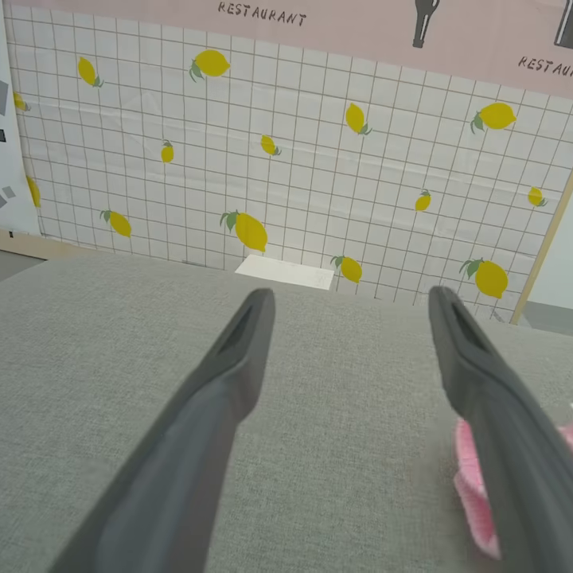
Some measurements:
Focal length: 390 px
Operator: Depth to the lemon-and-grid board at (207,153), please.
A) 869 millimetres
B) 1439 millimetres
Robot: A
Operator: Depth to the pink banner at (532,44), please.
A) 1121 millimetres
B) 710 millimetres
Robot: B
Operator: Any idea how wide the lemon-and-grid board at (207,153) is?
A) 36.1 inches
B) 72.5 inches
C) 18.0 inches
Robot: C
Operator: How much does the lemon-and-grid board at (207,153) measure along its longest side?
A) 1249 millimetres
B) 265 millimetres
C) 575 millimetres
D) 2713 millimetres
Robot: A
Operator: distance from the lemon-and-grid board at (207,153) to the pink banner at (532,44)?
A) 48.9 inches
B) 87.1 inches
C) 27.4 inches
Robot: C
